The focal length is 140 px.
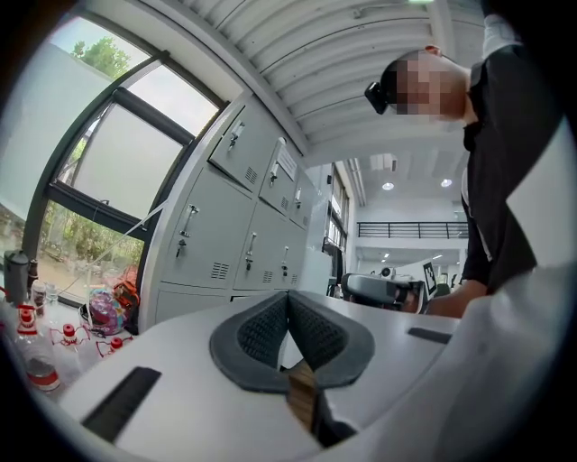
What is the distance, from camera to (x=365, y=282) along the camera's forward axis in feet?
0.497

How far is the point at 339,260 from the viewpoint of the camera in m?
2.562

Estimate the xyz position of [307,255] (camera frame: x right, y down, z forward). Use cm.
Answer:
(17.3, 22.9, 112.8)

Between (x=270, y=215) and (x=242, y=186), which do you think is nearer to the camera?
(x=242, y=186)

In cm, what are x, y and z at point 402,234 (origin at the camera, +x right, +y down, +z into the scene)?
(515.7, 24.4, 502.8)

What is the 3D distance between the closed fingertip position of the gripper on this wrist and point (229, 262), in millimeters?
498

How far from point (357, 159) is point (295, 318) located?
5.394m

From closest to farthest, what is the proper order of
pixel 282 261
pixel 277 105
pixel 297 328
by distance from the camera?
1. pixel 297 328
2. pixel 282 261
3. pixel 277 105

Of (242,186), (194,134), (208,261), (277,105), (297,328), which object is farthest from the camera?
(277,105)

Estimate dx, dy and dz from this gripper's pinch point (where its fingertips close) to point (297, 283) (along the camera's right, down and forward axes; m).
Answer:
(0.064, 0.357, 0.858)

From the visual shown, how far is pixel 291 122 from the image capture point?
1497 millimetres

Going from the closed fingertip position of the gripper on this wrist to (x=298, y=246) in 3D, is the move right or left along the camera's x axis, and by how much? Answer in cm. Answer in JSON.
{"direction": "right", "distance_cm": 7.5}

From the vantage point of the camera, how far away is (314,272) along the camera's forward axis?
118.3 centimetres

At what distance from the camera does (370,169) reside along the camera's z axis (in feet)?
14.769

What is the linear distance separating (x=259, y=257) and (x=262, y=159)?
20.21 inches

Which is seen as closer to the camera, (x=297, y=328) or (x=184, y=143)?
(x=297, y=328)

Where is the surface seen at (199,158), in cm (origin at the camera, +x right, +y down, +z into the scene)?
(-32.3, -26.0, 41.8)

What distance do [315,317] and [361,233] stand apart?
648.8 centimetres

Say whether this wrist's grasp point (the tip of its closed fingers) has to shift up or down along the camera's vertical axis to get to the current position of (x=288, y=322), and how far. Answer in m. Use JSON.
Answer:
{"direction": "down", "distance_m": 0.025}

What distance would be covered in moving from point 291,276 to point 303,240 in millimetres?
285

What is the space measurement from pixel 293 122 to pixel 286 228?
1.570 metres

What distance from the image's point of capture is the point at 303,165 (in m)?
1.966

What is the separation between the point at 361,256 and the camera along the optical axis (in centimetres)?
606.7

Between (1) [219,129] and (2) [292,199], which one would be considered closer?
(1) [219,129]

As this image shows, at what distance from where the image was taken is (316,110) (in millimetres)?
1350

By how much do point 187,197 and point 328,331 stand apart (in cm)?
51.9

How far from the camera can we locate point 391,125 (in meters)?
1.220
